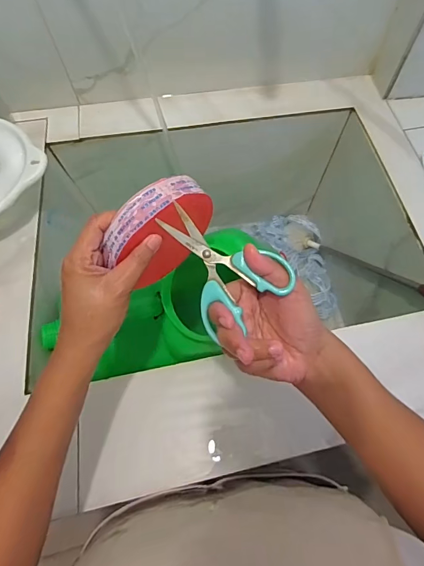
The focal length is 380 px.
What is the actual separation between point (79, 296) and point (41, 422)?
0.101 meters

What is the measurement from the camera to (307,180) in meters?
0.936

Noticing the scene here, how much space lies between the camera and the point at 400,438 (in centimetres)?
34.0

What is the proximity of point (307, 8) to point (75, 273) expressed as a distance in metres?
0.564

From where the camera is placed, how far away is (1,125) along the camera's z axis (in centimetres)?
57.2

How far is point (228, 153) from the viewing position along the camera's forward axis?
0.909 metres

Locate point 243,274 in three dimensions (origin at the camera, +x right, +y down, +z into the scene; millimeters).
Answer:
(27, -12, 308)

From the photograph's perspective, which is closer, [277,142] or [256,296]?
[256,296]

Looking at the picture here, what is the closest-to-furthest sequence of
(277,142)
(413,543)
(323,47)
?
(413,543) < (323,47) < (277,142)

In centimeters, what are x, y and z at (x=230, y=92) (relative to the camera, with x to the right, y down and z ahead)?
(3.7, -38.2, 68.7)

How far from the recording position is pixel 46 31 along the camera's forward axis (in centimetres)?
54.6

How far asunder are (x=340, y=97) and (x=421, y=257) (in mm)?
346

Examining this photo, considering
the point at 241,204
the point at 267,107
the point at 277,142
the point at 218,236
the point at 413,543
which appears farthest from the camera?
the point at 241,204

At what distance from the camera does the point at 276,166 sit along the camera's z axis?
930 mm

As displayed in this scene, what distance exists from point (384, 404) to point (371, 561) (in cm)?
10.6

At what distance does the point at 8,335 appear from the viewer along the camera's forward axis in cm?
57.0

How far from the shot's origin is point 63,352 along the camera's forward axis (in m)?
0.335

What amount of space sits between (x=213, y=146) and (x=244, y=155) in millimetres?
84

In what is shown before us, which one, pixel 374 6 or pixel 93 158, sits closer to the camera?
pixel 374 6

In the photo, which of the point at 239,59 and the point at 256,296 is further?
the point at 239,59

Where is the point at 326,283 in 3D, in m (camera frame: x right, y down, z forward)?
(0.295, -0.015, 0.968)

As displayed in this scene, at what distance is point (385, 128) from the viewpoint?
65.2 centimetres

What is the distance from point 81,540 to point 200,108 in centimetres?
64.2
